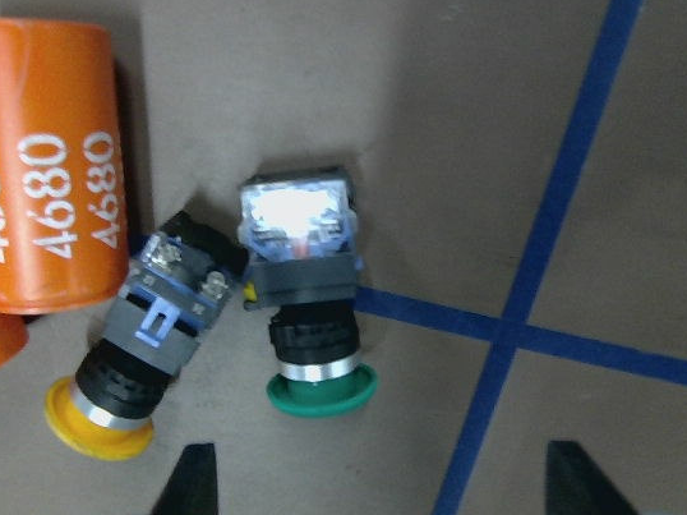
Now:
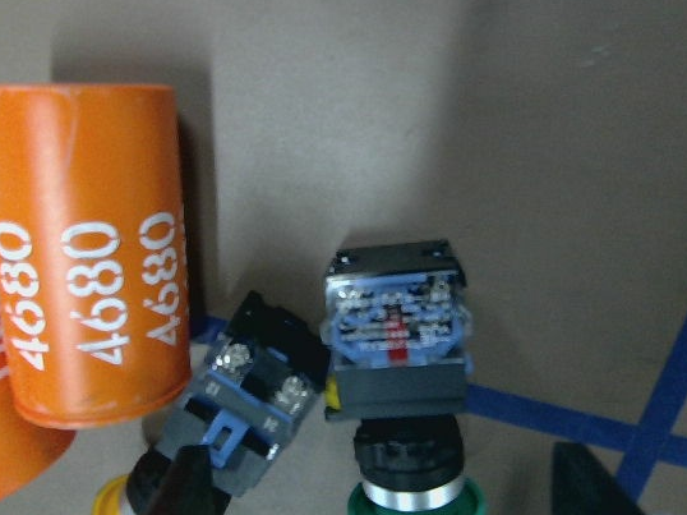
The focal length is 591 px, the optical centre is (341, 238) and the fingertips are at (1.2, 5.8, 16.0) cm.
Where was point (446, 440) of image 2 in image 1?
[343, 323]
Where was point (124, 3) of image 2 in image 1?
out of view
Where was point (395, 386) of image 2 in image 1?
[299, 276]
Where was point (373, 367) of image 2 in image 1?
[281, 261]
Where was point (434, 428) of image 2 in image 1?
[334, 314]
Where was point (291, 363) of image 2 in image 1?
[214, 259]
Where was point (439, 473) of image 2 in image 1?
[338, 348]
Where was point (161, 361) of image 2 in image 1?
[104, 259]
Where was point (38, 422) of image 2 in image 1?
out of view
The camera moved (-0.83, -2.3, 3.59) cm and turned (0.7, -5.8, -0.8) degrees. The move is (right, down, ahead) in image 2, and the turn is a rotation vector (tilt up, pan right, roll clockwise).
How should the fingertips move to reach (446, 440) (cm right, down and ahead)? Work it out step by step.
Same point in image 1: (343, 323)
Lens distortion: small
Corrected for the turn = (343, 323) rotated by (-0.7, 5.8, 0.8) degrees = (402, 331)
Parallax in y = 331 - 440 = -109 px
Pixels from centre = 331 - 238 = 93 px
Depth = (focal length * move down - pixels from centre * move ahead) / parallax = (591 * (-2.3) - 93 * 3.59) / (-109) = (-1359.3 - 333.87) / (-109) = -1693.17 / (-109) = 15.5 cm
Right of the camera = (x - centre x) * depth / focal length = (446 - 341) * 15.5 / 591 = 2.8 cm
Down from the camera = (y - centre y) * depth / focal length = (440 - 238) * 15.5 / 591 = 5.3 cm
Offset = (right, down, depth) - fingertips = (2.8, 5.3, 15.5) - (1.2, 5.8, 16.0) = (1.6, -0.5, -0.5) cm
Would closing now pinch that exact spot? yes
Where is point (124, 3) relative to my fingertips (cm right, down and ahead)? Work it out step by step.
Same point in image 1: out of view, so can't triangulate
Depth by eye ≈ 15.8 cm
Right of the camera = (x - centre x) * depth / focal length = (124 - 341) * 15.8 / 591 = -5.8 cm
Down from the camera = (y - centre y) * depth / focal length = (3 - 238) * 15.8 / 591 = -6.3 cm
Offset = (right, down, depth) - fingertips = (-5.8, -6.3, 15.8) - (1.2, 5.8, 16.0) = (-7.0, -12.1, -0.2) cm
Would closing now pinch that exact spot? no
